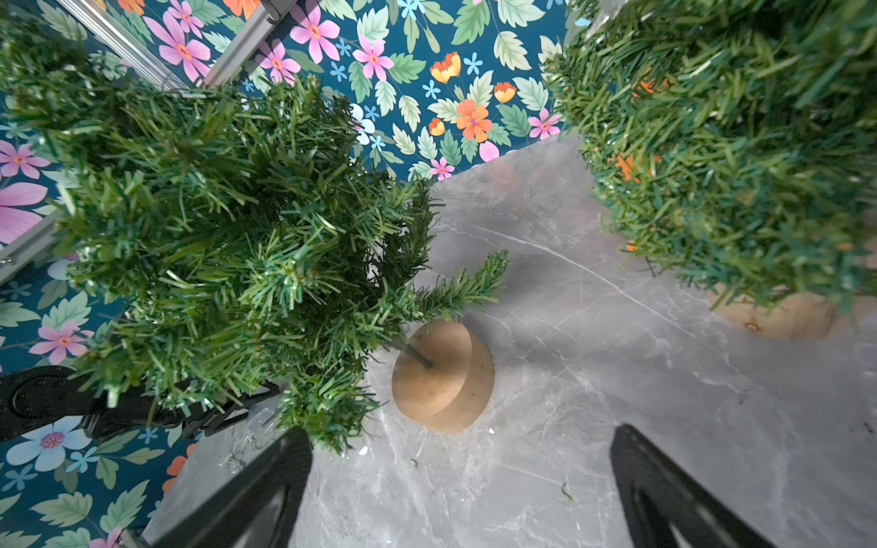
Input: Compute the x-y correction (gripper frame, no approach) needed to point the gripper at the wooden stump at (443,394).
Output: Move 11 mm left and 158 mm down.
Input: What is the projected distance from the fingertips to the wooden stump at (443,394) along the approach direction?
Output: Still 160 mm.
